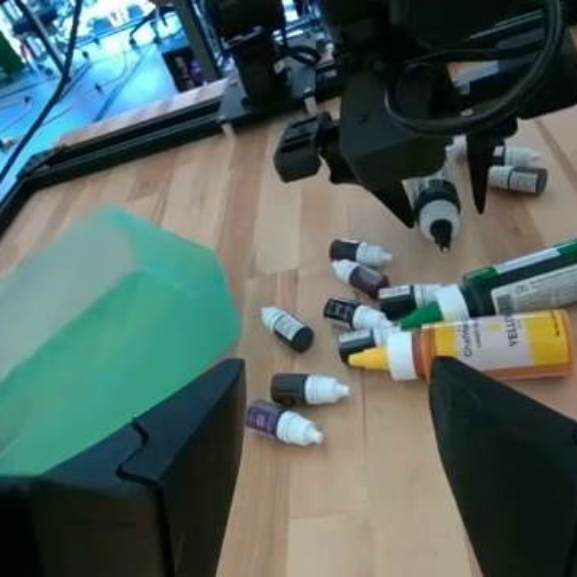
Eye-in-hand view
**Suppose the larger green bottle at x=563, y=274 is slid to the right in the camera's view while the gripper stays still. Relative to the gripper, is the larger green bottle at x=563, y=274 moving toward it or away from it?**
Away from it.

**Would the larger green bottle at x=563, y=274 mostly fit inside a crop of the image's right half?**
Yes.

